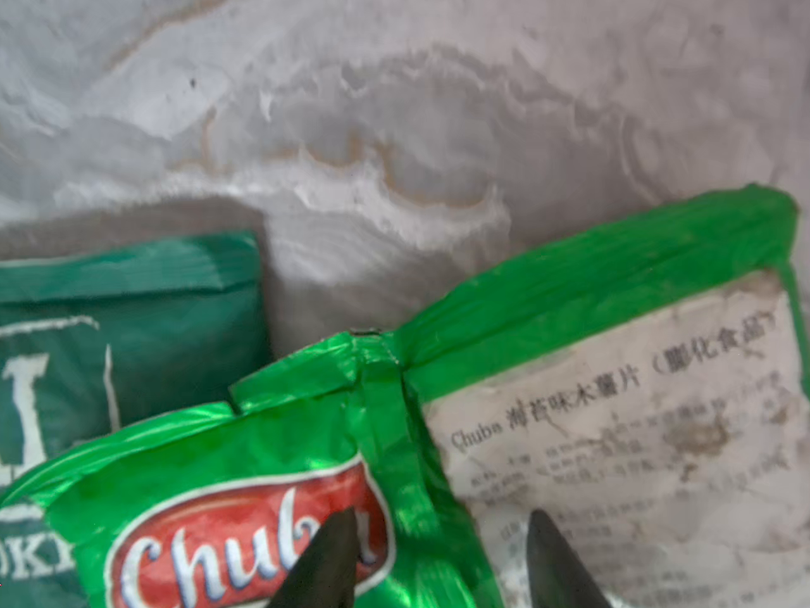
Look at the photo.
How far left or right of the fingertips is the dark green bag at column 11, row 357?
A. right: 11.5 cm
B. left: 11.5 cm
B. left: 11.5 cm
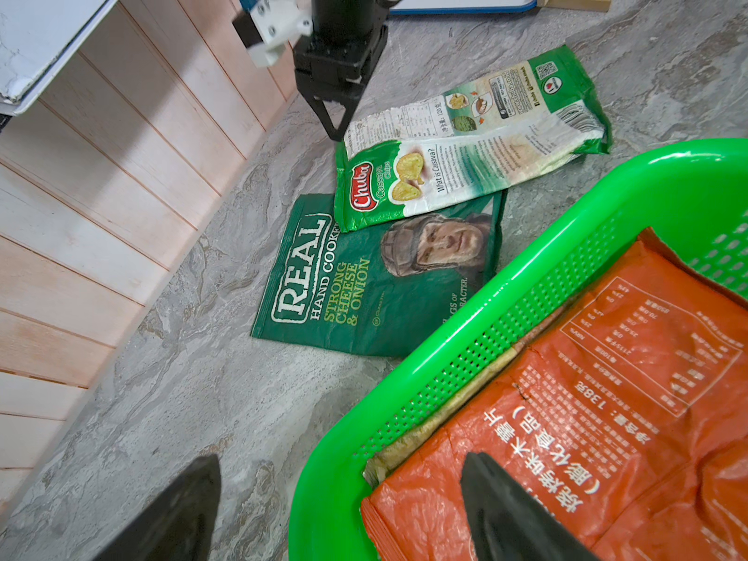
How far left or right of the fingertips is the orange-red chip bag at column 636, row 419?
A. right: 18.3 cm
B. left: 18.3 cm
A. right: 18.3 cm
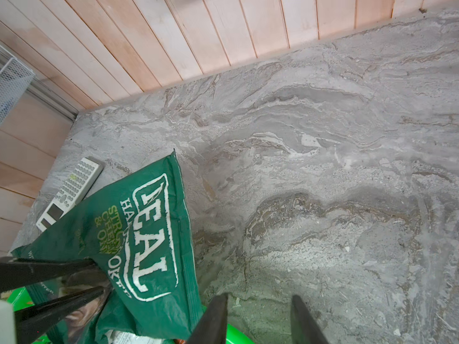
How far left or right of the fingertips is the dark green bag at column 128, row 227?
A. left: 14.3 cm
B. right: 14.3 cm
A. left: 14.3 cm
